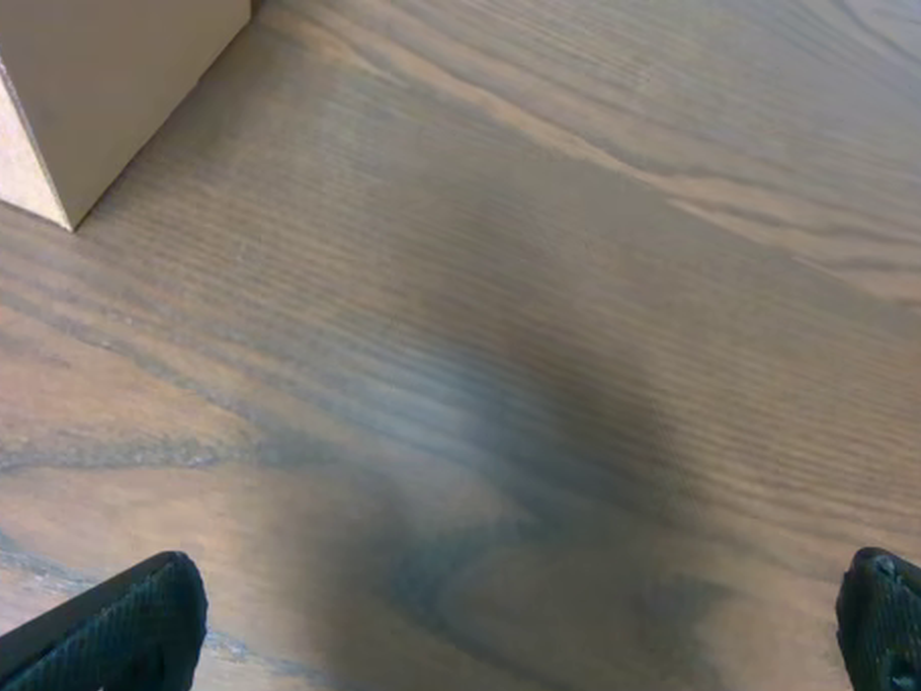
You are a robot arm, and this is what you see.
side offset the tan box at (27, 88)	13cm to the left
up/down move to align with the tan box at (27, 88) (tool frame)	7cm up
the tan box at (27, 88) depth from viewpoint	18cm
